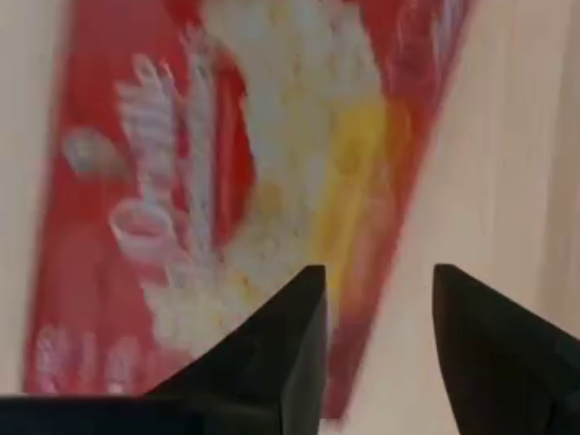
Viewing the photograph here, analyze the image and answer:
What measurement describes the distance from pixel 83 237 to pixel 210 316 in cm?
4.7

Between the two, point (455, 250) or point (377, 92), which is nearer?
point (377, 92)

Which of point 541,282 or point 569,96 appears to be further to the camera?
point 541,282

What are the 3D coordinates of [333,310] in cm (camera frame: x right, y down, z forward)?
(1.5, 3.2, 18.5)

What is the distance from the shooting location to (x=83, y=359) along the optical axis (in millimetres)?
179

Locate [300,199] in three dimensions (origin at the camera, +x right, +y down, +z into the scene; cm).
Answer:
(0.4, -0.6, 17.2)

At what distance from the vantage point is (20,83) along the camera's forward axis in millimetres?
162

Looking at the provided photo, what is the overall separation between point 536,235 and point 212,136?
0.119 metres

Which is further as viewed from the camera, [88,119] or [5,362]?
[5,362]

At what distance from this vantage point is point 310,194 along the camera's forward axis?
0.562 feet

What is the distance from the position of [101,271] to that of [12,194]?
0.036 meters

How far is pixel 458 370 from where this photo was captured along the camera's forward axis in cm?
8.8

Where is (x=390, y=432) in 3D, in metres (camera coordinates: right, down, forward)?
(0.039, 0.083, 0.207)

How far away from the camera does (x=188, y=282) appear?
177mm

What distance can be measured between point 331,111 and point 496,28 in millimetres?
60

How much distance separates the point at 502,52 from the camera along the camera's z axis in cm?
16.5

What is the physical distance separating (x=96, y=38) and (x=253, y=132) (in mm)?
52

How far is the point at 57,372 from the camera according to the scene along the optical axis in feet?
0.600

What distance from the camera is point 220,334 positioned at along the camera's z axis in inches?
7.14

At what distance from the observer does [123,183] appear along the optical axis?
0.168 m

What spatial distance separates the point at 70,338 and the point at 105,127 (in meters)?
0.068
